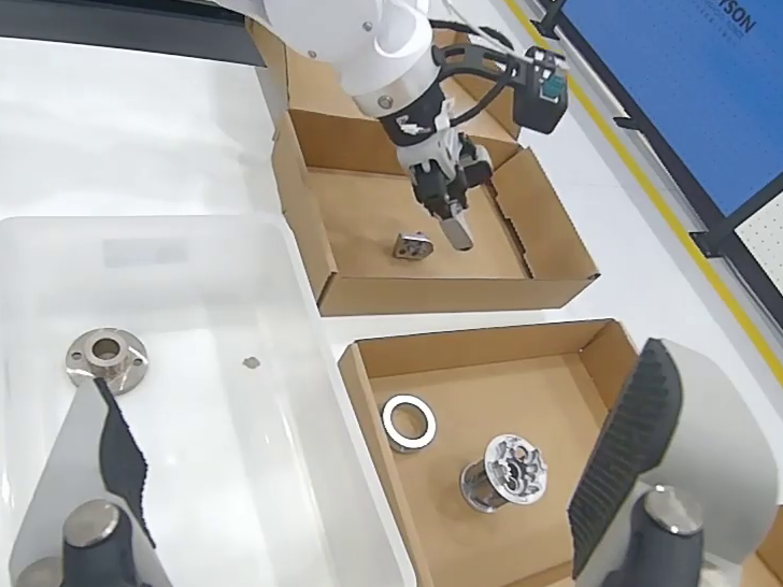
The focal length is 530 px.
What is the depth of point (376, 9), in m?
0.305
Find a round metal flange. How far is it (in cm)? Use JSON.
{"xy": [102, 354], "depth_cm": 37.2}
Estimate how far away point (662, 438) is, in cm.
8.3
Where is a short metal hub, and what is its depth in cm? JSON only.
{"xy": [513, 472], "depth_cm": 39.1}
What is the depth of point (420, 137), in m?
0.396
